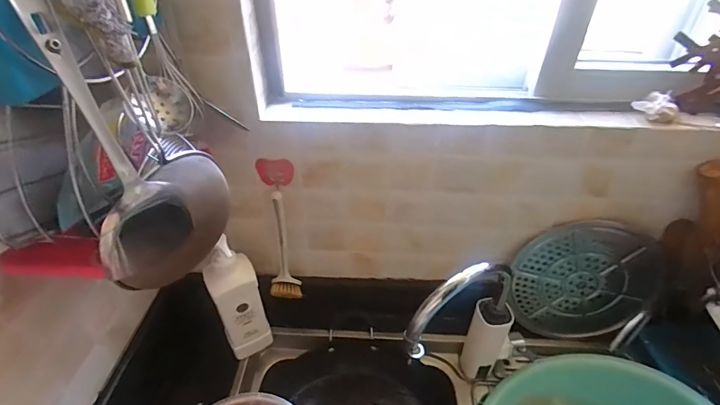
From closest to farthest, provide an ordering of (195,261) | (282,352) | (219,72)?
(195,261)
(219,72)
(282,352)

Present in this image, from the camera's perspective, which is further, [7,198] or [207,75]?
[207,75]

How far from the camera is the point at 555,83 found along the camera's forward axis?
62.3 centimetres

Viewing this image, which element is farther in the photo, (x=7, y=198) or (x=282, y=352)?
(x=282, y=352)

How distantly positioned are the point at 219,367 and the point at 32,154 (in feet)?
1.724

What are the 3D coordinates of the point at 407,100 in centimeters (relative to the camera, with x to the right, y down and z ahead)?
(7.8, -16.8, 65.0)

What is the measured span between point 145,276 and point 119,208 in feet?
0.326

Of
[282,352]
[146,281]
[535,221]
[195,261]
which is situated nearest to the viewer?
[146,281]

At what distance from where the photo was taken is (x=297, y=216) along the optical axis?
720 millimetres

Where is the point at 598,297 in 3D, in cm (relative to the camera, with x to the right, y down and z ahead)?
(46.3, 18.5, 76.7)

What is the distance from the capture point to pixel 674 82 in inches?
24.10

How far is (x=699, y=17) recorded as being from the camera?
0.596 metres

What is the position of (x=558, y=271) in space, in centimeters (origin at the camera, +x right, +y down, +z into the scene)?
(37.5, 13.1, 74.5)

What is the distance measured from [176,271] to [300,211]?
279 mm

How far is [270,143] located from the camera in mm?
636

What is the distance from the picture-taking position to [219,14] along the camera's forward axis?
0.527 m

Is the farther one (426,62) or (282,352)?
(282,352)

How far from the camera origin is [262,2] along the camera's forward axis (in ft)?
1.850

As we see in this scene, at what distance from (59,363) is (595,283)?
89.0 centimetres

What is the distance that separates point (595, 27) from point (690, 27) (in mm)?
155

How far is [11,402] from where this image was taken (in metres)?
0.471

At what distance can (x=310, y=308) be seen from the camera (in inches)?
34.84

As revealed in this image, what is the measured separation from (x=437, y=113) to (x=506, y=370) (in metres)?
0.539
